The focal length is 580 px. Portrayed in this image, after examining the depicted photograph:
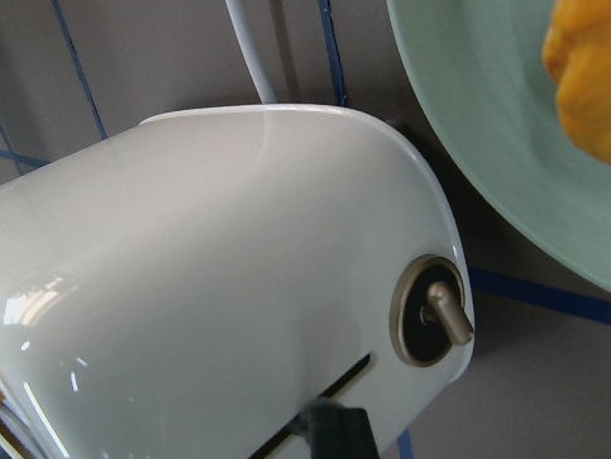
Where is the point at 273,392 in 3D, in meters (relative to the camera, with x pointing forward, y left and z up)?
(0.165, 0.009, -0.046)

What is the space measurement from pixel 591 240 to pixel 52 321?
15.3cm

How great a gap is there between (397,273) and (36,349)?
10.8 centimetres

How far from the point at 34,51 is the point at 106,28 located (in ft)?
0.43

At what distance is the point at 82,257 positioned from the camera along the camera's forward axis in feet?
0.54

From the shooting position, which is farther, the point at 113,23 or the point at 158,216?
the point at 113,23

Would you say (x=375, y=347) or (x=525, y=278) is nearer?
(x=375, y=347)

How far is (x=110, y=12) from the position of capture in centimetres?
34.2

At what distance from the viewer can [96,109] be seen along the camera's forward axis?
41.9 centimetres

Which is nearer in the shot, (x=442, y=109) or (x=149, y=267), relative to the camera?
(x=149, y=267)

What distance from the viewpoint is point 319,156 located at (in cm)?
19.5

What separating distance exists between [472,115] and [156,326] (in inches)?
4.48

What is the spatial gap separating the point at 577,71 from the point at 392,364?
105mm

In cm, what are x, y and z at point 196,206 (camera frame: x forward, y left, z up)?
(17.8, 3.3, 0.7)

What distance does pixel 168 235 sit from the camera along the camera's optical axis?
0.552ft

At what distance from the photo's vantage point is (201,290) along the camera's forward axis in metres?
0.16

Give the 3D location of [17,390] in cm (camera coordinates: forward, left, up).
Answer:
(14.5, 7.2, -4.0)

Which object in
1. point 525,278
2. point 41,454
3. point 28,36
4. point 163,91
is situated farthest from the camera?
point 28,36

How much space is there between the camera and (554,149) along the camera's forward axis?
17.9cm

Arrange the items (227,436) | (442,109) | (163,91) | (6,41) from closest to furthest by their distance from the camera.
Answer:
1. (227,436)
2. (442,109)
3. (163,91)
4. (6,41)

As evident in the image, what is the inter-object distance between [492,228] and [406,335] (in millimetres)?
60

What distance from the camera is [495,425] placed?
10.74 inches

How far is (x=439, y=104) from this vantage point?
183mm
